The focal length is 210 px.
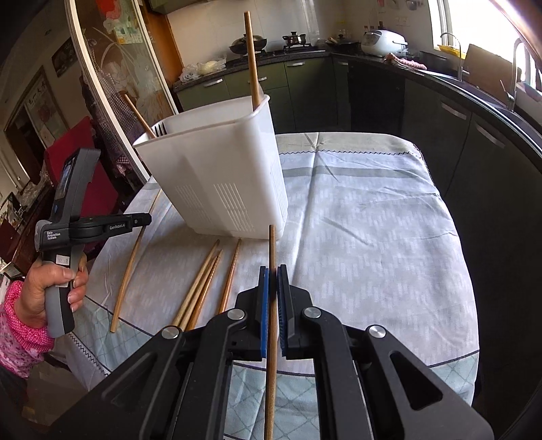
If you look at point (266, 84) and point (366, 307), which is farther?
point (266, 84)

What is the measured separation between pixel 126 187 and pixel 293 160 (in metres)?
2.135

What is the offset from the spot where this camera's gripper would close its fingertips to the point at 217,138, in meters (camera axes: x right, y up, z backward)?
(-0.041, 0.102, -0.020)

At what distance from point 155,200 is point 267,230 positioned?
0.271m

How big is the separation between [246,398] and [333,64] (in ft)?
6.129

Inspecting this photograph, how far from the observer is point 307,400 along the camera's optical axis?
0.133 metres

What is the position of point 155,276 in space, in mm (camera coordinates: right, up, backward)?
(-162, -75, -258)

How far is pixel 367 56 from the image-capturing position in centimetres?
89.2

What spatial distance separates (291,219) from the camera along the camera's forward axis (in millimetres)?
272

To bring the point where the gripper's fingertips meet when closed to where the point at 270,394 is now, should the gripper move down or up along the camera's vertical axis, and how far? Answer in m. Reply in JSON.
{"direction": "down", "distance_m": 0.067}

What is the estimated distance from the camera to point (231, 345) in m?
0.064

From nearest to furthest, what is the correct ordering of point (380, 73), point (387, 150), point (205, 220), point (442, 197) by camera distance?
1. point (205, 220)
2. point (387, 150)
3. point (442, 197)
4. point (380, 73)

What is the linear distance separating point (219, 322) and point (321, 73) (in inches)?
71.35

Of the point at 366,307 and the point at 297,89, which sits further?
the point at 297,89

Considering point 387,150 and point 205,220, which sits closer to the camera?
point 205,220

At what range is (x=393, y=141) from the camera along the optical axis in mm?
346

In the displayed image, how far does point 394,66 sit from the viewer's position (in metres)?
0.634

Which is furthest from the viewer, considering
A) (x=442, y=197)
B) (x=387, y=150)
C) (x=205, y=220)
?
(x=442, y=197)

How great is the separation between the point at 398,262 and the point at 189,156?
0.792ft

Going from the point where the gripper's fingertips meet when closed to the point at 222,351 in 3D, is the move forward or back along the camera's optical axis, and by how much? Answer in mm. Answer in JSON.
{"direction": "back", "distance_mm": 74}

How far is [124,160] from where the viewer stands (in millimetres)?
1044

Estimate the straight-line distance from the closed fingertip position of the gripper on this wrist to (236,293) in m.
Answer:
0.107

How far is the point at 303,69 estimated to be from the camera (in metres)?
1.294

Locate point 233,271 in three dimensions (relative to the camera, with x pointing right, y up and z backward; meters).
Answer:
(-0.042, -0.057, -0.239)

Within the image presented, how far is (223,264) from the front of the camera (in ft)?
0.818

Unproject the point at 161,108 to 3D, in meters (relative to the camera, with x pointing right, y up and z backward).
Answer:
(-0.734, 0.788, -1.129)

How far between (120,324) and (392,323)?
1.104 feet
